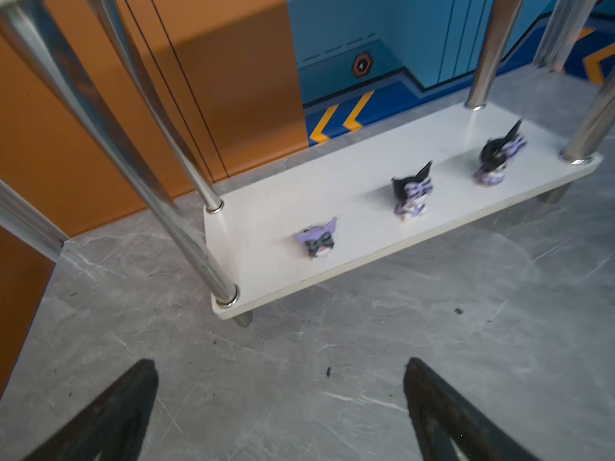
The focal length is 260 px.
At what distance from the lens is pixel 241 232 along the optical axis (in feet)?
1.196

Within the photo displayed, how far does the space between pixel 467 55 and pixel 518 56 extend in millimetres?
150

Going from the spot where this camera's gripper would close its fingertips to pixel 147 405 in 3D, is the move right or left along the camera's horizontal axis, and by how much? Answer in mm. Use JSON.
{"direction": "left", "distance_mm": 43}

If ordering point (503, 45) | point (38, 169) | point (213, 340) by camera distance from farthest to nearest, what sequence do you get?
1. point (38, 169)
2. point (503, 45)
3. point (213, 340)

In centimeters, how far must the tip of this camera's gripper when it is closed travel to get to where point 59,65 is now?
16.8

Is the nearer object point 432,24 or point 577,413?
point 577,413

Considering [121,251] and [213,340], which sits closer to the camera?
[213,340]

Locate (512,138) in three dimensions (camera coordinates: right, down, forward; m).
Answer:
(0.223, -0.095, 0.308)

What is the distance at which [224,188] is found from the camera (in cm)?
54.2

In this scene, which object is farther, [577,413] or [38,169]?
[38,169]

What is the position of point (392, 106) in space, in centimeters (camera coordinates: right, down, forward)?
(19.6, -27.2, 62.7)

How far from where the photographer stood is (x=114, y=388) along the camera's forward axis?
0.070 m

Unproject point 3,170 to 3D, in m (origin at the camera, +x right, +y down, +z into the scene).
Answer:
(-0.561, -0.103, 0.415)

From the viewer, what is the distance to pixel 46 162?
43.3 cm

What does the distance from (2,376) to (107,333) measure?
189 millimetres

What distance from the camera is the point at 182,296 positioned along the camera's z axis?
38.8cm

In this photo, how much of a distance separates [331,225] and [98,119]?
0.749 ft

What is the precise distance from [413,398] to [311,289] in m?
0.275

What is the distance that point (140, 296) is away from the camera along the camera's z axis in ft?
1.309

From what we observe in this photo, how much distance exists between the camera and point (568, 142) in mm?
374

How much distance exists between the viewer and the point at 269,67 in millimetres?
474

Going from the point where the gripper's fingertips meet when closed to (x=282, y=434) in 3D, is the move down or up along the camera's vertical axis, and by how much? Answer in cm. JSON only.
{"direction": "down", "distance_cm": 14.9}

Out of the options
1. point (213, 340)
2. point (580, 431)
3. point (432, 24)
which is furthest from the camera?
point (432, 24)

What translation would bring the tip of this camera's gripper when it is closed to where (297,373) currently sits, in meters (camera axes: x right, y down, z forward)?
(-0.002, 0.107, 0.210)

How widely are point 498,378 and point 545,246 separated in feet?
0.592

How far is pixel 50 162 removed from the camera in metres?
0.435

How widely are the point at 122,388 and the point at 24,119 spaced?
56.7 centimetres
